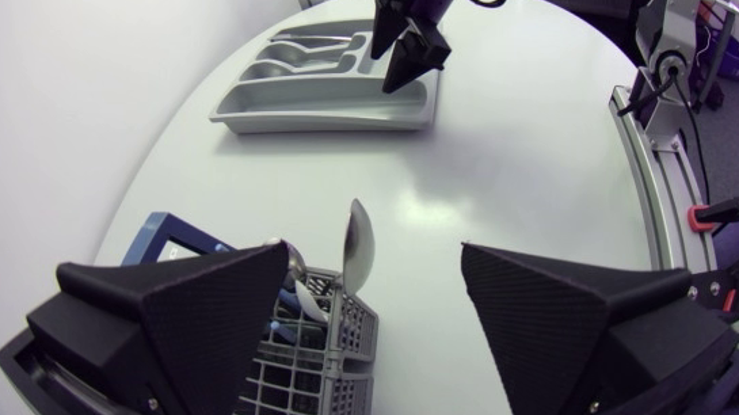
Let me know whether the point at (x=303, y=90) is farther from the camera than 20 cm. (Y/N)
Y
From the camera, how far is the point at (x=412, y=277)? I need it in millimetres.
From the viewpoint of this photo, the point at (x=412, y=277) is 298 mm away.
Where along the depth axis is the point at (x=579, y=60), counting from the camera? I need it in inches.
From the viewpoint of this photo, the point at (x=579, y=60) is 15.3 in away.
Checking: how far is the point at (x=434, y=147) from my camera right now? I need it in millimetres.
From the viewpoint of this photo, the point at (x=434, y=147) is 372 mm away.
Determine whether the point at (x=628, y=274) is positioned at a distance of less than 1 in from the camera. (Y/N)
N
